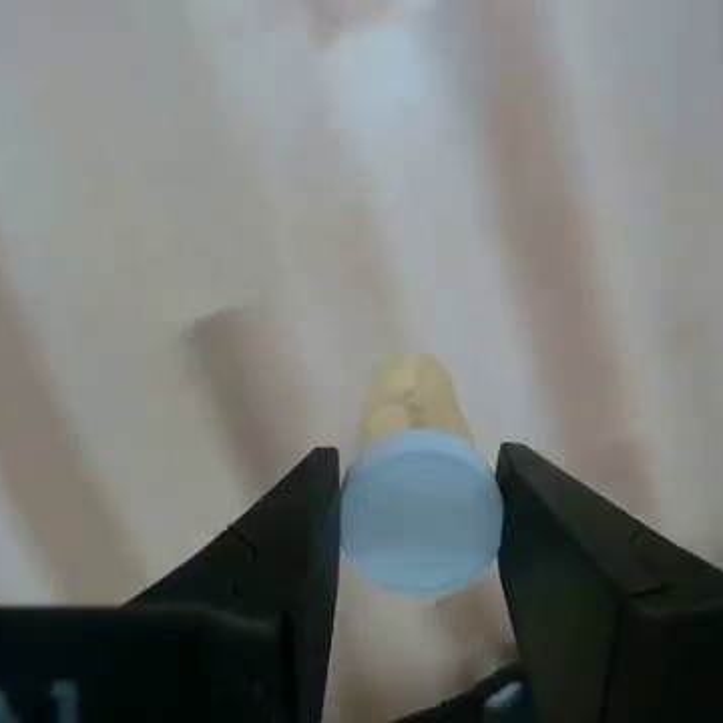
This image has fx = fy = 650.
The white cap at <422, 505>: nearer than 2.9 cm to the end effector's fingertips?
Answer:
yes
